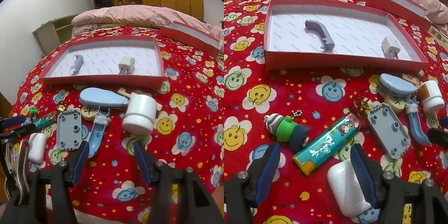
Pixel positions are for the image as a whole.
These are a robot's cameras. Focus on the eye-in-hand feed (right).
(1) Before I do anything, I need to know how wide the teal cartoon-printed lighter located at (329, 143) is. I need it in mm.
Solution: about 24mm
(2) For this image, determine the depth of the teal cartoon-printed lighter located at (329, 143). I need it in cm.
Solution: about 14.1cm
